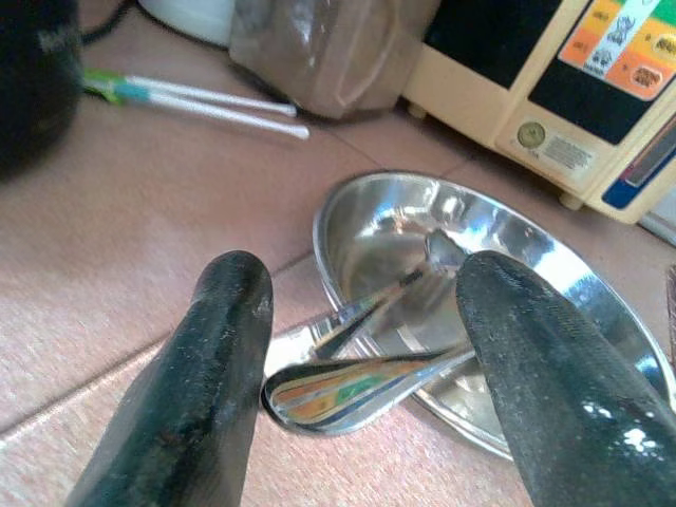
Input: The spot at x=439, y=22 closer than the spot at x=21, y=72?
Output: No
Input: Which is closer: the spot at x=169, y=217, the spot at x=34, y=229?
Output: The spot at x=34, y=229
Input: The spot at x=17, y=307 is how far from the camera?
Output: 14.1 cm
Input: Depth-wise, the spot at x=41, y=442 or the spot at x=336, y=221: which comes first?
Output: The spot at x=41, y=442
